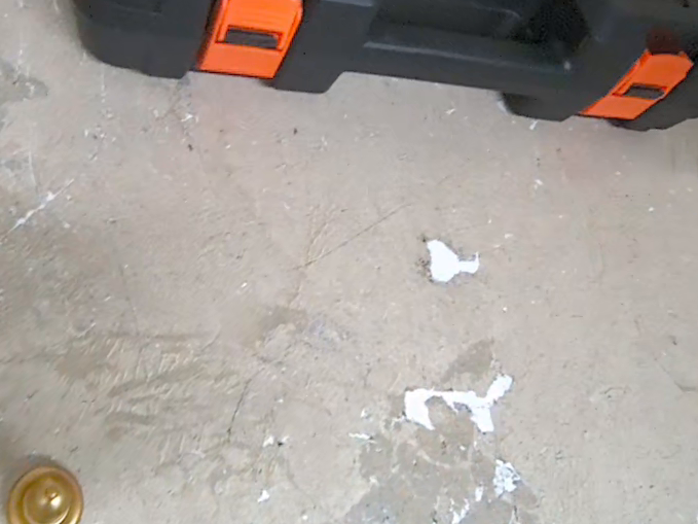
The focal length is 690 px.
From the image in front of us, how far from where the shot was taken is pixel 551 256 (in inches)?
15.13

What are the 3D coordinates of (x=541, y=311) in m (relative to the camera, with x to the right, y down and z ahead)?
(0.094, 0.023, 0.365)

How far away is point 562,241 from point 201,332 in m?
0.209

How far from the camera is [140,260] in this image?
284mm

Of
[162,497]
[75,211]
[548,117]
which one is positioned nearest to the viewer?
[162,497]

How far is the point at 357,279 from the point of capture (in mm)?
326

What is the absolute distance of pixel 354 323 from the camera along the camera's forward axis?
316 millimetres

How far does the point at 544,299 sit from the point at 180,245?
0.189 metres

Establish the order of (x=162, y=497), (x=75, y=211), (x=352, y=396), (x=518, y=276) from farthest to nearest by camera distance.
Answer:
(x=518, y=276) → (x=352, y=396) → (x=75, y=211) → (x=162, y=497)

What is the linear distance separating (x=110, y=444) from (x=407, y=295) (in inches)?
5.90

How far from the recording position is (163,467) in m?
0.259

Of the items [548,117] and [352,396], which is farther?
[548,117]

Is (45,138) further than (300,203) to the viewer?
No

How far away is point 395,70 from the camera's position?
1.103ft

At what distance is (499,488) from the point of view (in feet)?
1.036

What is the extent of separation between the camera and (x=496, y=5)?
0.374 meters

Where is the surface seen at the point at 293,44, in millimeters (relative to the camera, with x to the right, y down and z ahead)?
(-26, -91, 306)

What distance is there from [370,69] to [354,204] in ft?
0.199

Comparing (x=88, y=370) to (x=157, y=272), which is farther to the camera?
(x=157, y=272)

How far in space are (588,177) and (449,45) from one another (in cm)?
13.2

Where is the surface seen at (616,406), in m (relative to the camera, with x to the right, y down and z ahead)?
(0.130, 0.067, 0.364)

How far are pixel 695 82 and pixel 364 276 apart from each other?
21.6 centimetres

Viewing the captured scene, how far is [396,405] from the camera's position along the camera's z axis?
309 millimetres
